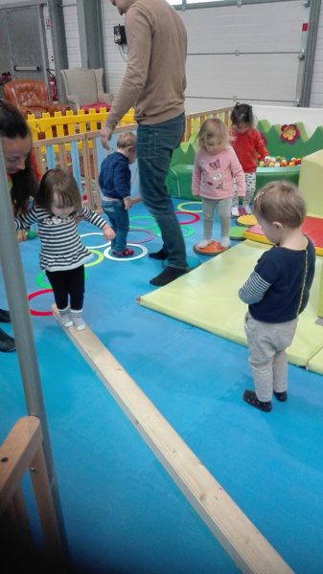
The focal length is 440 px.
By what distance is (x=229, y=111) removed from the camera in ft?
21.7

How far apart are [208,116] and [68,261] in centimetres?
454

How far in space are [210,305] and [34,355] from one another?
2135 mm

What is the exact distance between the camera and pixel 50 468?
1.23 metres

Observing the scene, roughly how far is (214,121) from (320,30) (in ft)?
16.8

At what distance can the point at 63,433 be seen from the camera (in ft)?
7.01

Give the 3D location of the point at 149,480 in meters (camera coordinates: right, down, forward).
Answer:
(-0.05, 0.84, 1.89)

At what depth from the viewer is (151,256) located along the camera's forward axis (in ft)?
13.1

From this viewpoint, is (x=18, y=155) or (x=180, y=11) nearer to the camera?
(x=18, y=155)

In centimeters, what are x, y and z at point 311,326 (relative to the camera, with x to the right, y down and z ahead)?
(95, 25, 276)

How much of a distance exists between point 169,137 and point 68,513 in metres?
2.52

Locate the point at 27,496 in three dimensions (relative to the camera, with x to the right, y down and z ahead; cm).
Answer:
(-56, 88, 183)

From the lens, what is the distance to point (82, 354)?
2693 millimetres

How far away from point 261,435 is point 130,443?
2.05ft

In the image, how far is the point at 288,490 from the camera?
72.2 inches

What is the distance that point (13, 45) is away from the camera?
1260 cm

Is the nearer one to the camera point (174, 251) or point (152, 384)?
point (152, 384)

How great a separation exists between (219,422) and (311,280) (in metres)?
0.83

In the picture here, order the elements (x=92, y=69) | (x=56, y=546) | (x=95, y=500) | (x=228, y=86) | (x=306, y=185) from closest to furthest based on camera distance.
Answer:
(x=56, y=546), (x=95, y=500), (x=306, y=185), (x=228, y=86), (x=92, y=69)

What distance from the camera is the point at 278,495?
71.5 inches

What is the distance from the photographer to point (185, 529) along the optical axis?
5.55 ft

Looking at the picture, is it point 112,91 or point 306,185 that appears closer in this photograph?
point 306,185

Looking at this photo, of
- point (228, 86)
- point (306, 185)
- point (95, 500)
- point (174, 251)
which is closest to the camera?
point (95, 500)
